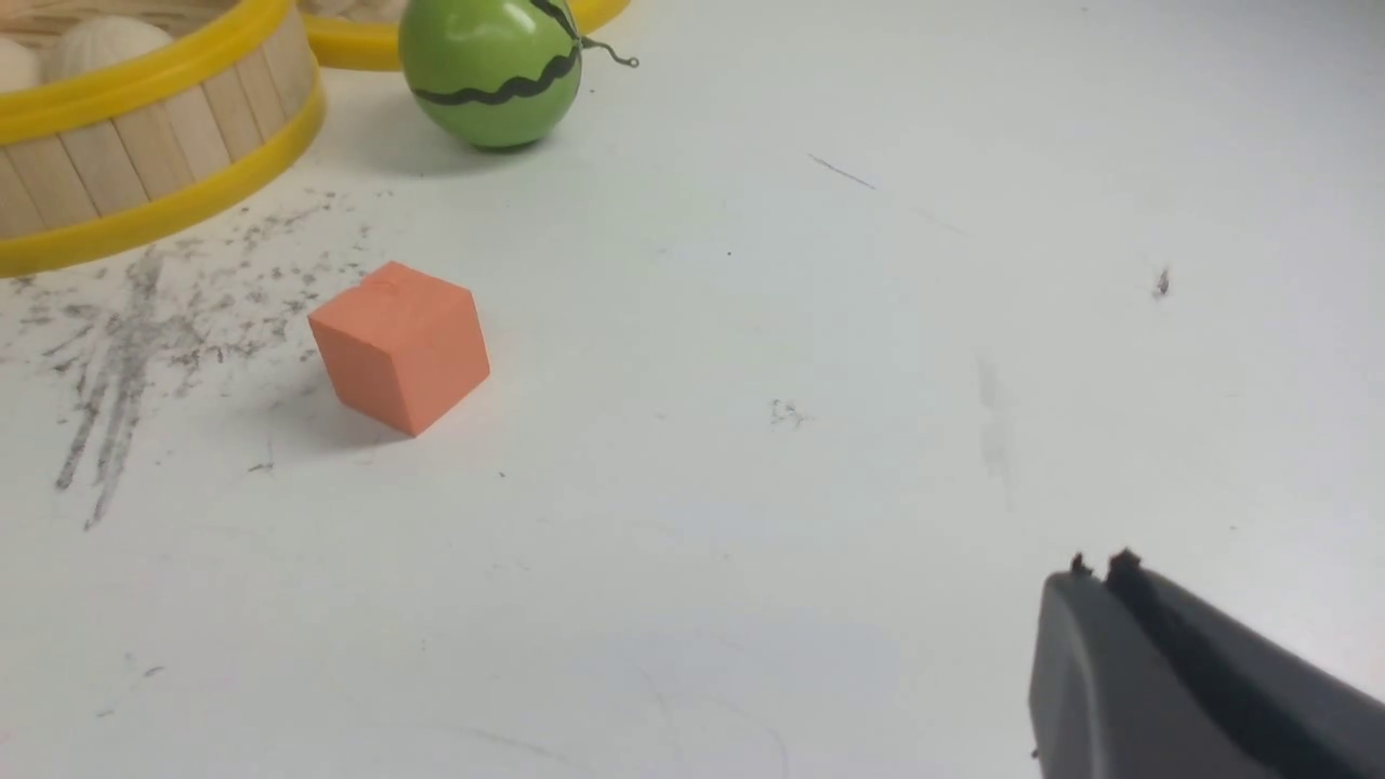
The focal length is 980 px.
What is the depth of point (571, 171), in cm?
42.0
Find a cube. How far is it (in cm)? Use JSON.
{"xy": [396, 328], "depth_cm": 29.1}
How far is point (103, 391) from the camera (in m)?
0.33
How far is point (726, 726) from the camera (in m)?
0.23
